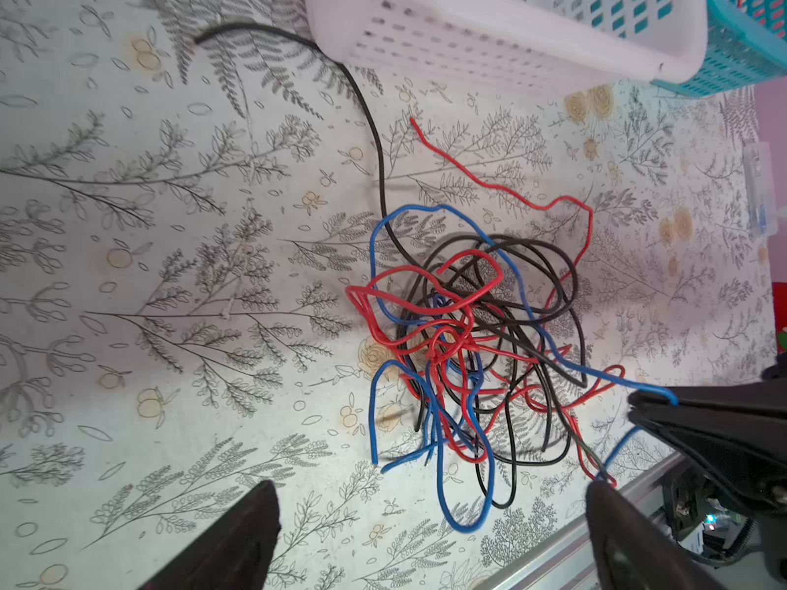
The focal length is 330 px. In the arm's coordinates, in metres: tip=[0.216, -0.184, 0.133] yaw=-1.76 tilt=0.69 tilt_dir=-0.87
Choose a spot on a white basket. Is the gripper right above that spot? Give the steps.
White basket: pixel (545, 47)
Going straight down, the gripper lands at: (337, 408)
Error right in the picture ≈ 0.068 m
Error up in the picture ≈ 0.165 m
Picture right, in the arm's axes = (cos(yaw), sin(yaw)) = (cos(-1.76), sin(-1.76)) = (-0.188, -0.982)
Picture up, in the arm's axes = (-sin(yaw), cos(yaw)) = (0.982, -0.188)
Move = error right * picture right + error up * picture up = 0.068 * (-0.188, -0.982) + 0.165 * (0.982, -0.188) = (0.149, -0.098) m
Target = tip + move = (0.216, -0.184) + (0.149, -0.098) = (0.365, -0.282) m
Length of the move = sqrt(0.149^2 + (-0.098)^2) = 0.178 m
Lined up (within 0.02 m)? 0.178 >= 0.02, so no
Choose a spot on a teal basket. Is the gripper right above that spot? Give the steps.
Teal basket: pixel (768, 38)
Going straight down, the gripper lands at: (337, 408)
Error right in the picture ≈ 0.300 m
Error up in the picture ≈ 0.255 m
Picture right, in the arm's axes = (cos(yaw), sin(yaw)) = (cos(-1.76), sin(-1.76)) = (-0.188, -0.982)
Picture up, in the arm's axes = (-sin(yaw), cos(yaw)) = (0.982, -0.188)
Move = error right * picture right + error up * picture up = 0.300 * (-0.188, -0.982) + 0.255 * (0.982, -0.188) = (0.194, -0.343) m
Target = tip + move = (0.216, -0.184) + (0.194, -0.343) = (0.410, -0.527) m
Length of the move = sqrt(0.194^2 + (-0.343)^2) = 0.394 m
Lined up (within 0.02 m)? 0.394 >= 0.02, so no
